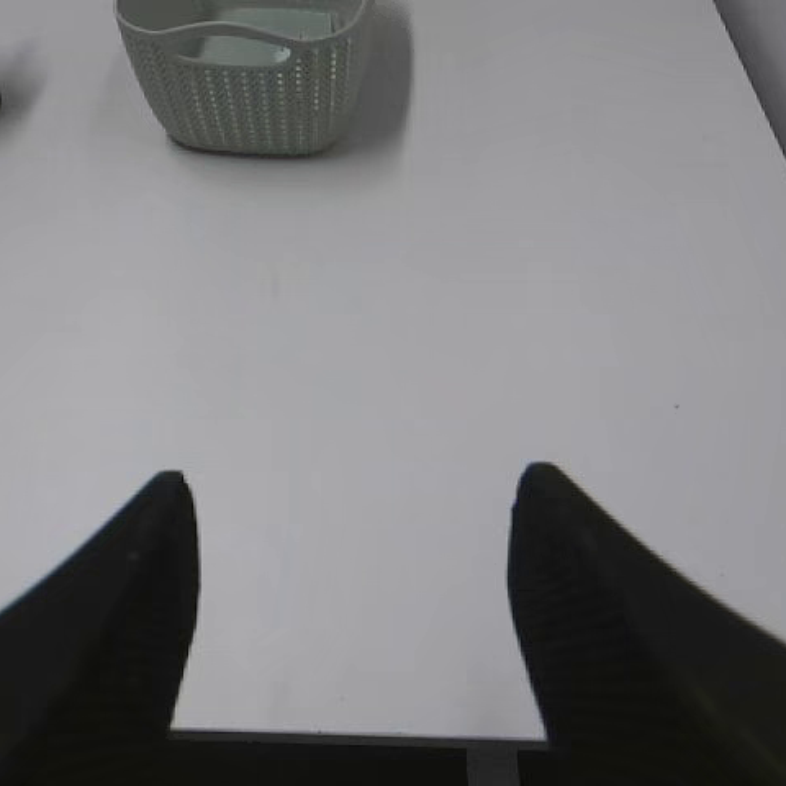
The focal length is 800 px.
Q: My hand camera: how far up or down to the basket at (249, 84) from my aim? [centimetres] Return JSON. Positive means down.
A: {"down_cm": -2.7}
Q: How much does the wrist need to advance for the fingertips to be even with the basket at (249, 84)? [centimetres] Return JSON.
A: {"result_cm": 39.1}
Q: Gripper needs to go left or right to reach the basket at (249, 84)? Return JSON.
A: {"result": "left"}
